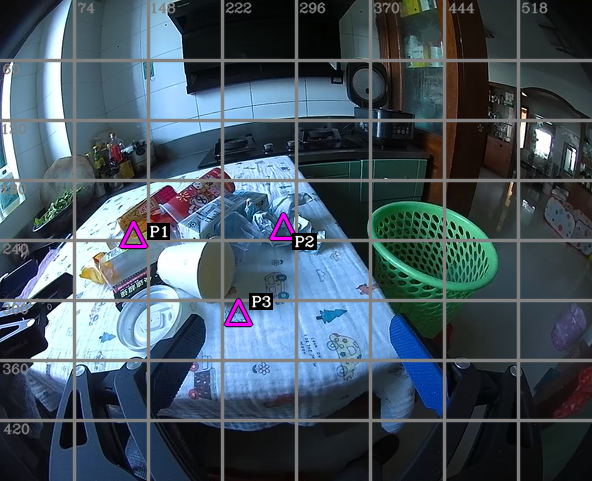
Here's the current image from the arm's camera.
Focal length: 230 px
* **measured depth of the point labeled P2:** 33.8 centimetres
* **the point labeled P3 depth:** 24.3 centimetres
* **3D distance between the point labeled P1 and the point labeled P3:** 29.0 centimetres
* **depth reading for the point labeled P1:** 35.6 centimetres
